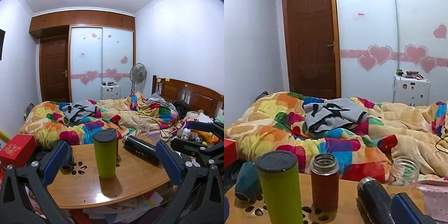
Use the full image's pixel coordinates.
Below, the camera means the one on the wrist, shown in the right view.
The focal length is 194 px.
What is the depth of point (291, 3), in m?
2.46
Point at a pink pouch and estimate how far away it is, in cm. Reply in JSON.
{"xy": [440, 199], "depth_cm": 49.6}
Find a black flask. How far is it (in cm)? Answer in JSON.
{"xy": [381, 218], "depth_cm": 33.0}
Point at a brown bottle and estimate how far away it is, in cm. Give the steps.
Location: (324, 182)
Edges: (311, 182), (338, 181)
Size in pixels = √((338 − 311)² + (182 − 181)²) = 27 px
Actual size ≈ 5.6 cm
Distance = focal length × actual size ÷ size in pixels = 194 × 5.6 ÷ 27 = 40.2 cm
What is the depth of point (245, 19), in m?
1.90
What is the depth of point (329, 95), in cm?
299.6
